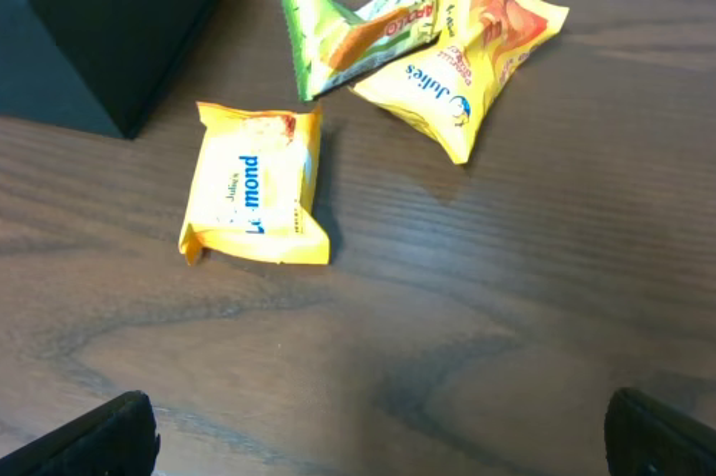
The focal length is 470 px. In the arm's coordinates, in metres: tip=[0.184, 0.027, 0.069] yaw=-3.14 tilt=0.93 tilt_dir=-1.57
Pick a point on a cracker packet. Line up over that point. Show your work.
Cracker packet: pixel (346, 42)
Going straight down, the gripper lands at: (373, 462)
Gap right in the picture ≈ -0.015 m
Gap up in the picture ≈ 0.186 m
Picture right, in the arm's axes = (cos(yaw), sin(yaw)) = (cos(-3.14), sin(-3.14)) = (-1.000, -0.002)
Picture up, in the arm's axes = (-sin(yaw), cos(yaw)) = (0.002, -1.000)
Move = gap right * picture right + gap up * picture up = -0.015 * (-1.000, -0.002) + 0.186 * (0.002, -1.000) = (0.015, -0.186) m
Target = tip + move = (0.184, 0.027) + (0.015, -0.186) = (0.199, -0.159) m
Length of the move = sqrt(0.015^2 + (-0.186)^2) = 0.187 m
Lined up before the move (within 0.02 m)? 0.187 >= 0.02, so no
